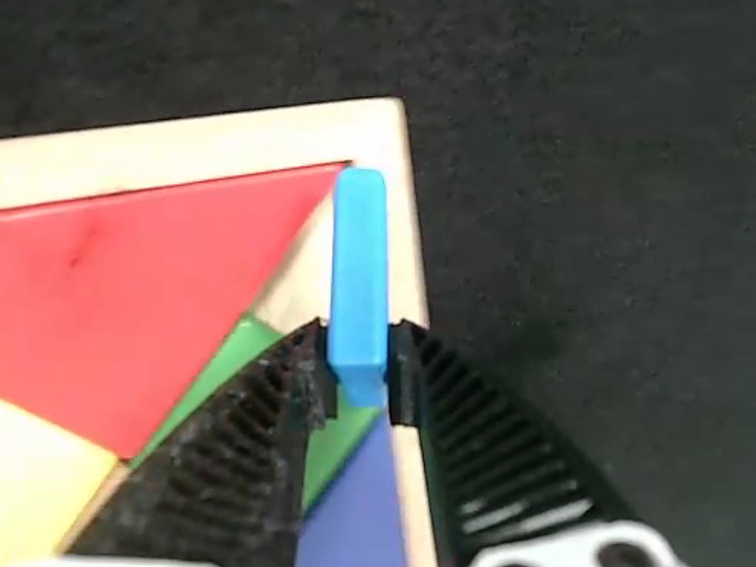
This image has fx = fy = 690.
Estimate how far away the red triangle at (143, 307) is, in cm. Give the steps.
Real size ≈ 4.5 cm
Opposite edges: (127, 193), (159, 421)
Apparent size = √((159 − 127)² + (421 − 193)²) = 230 px
Depth = focal length × real size ÷ apparent size = 690 × 4.5 ÷ 230 = 13.5 cm
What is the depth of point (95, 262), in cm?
12.5
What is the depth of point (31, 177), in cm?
12.0
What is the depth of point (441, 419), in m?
0.104
